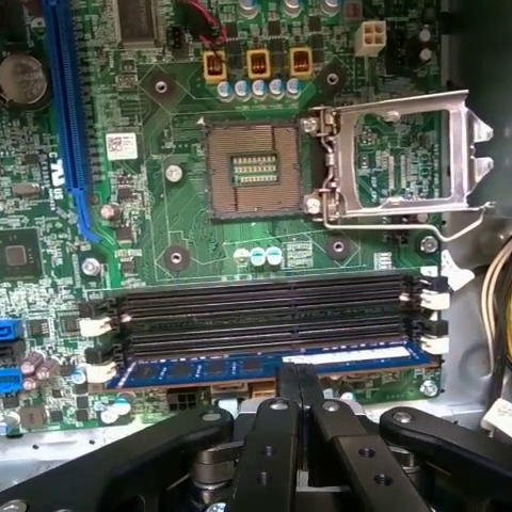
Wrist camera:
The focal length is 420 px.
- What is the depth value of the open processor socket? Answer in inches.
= 7.4
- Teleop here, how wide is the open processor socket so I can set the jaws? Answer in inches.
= 1.6
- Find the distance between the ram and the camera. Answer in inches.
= 7.0
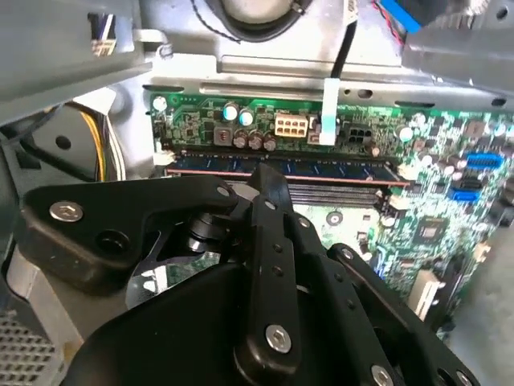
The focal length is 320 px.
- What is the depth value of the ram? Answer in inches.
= 7.3
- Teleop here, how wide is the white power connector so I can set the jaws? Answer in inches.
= 0.5
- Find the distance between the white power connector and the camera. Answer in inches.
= 7.3
